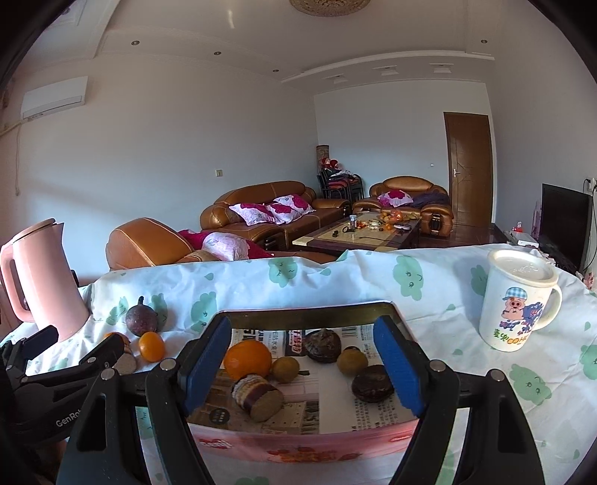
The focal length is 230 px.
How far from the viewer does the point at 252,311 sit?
0.245m

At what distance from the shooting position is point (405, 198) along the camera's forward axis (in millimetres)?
3144

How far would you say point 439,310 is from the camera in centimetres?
26.0

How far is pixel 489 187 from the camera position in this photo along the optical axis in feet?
9.713

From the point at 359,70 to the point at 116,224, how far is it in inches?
164.68

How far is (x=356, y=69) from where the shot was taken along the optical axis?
281.7cm

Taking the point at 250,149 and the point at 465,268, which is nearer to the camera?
the point at 465,268

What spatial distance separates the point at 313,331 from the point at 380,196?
3.582 metres

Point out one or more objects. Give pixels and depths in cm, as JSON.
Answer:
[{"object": "pink metal tin", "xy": [299, 440], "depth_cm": 10.4}]

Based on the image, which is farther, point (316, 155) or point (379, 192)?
point (316, 155)

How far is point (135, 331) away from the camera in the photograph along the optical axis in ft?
0.812

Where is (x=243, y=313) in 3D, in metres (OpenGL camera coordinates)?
(-0.065, -0.063, -0.247)

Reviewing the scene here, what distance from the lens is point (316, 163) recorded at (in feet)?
14.569

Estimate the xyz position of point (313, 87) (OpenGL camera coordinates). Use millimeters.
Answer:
(237, 3362, -3651)

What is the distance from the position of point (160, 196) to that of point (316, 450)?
263.4 centimetres

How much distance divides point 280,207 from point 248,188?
0.537 m

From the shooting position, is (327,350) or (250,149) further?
(250,149)

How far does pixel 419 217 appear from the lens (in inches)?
90.61
